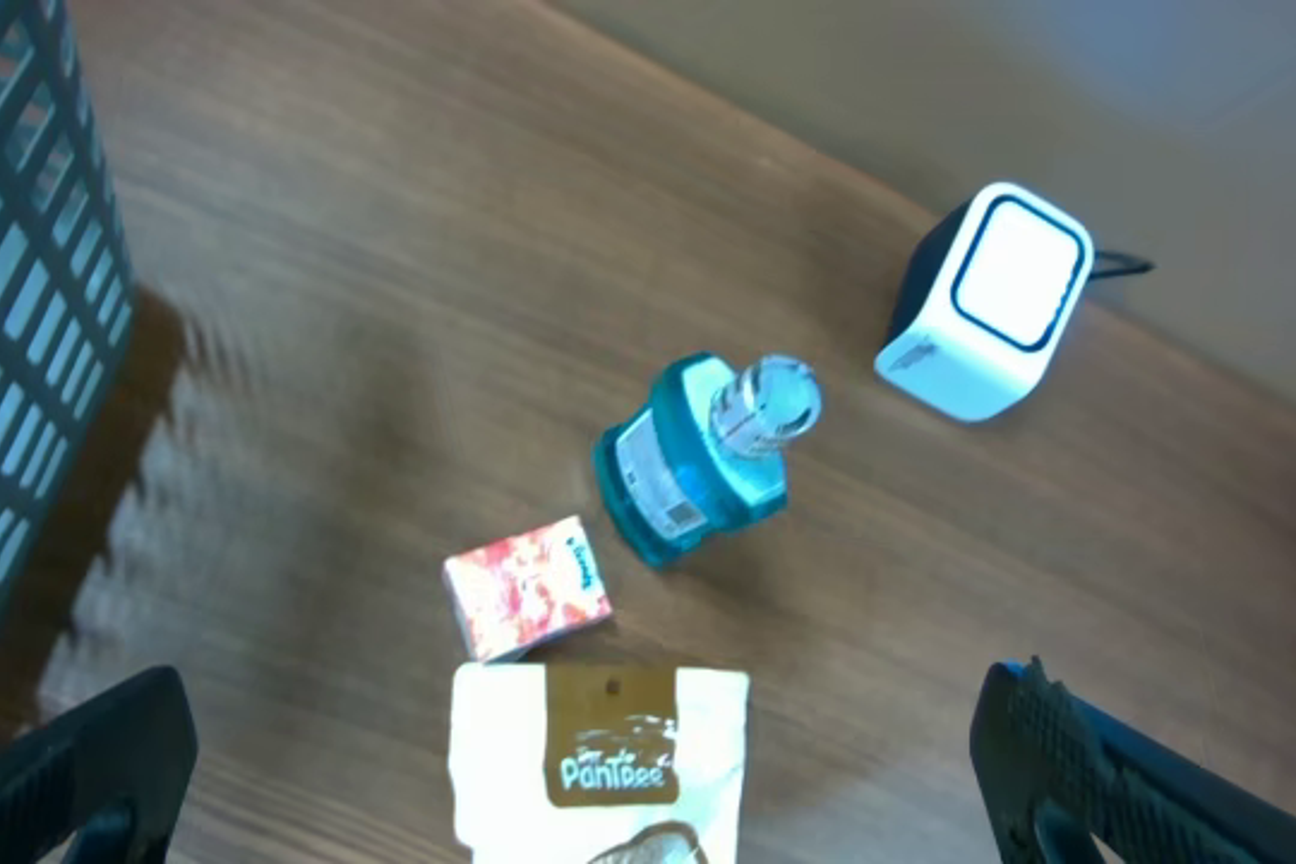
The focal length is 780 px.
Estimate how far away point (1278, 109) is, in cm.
44.1
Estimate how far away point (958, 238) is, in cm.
47.3
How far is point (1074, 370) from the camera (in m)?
0.565
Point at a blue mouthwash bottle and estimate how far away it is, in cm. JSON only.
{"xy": [690, 459], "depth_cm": 32.3}
